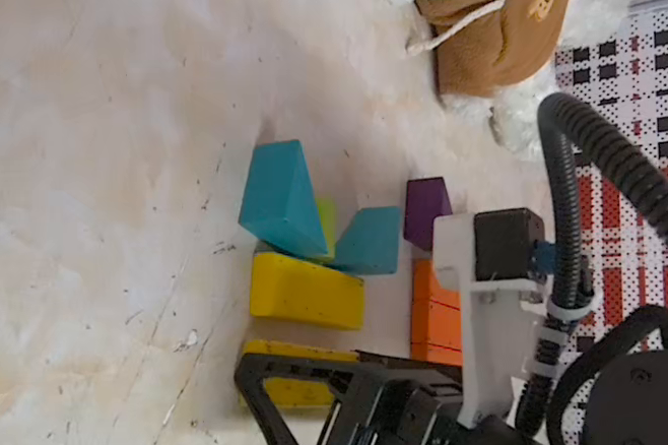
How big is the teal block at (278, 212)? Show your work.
Actual span ≈ 5.4 cm
Edges: (259, 145), (290, 254)
Span in pixels = sqrt((290 - 259)^2 + (254 - 145)^2) = 113 px
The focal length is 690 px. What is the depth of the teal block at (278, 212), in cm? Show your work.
Distance from the camera = focal length * actual span / span in pixels = 690 * 5.4 / 113 = 33.0 cm
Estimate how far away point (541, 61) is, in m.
0.581
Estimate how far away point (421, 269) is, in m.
0.502
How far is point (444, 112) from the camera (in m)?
0.568
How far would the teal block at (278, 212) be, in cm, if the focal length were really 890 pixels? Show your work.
Distance from the camera = focal length * actual span / span in pixels = 890 * 5.4 / 113 = 42.5 cm
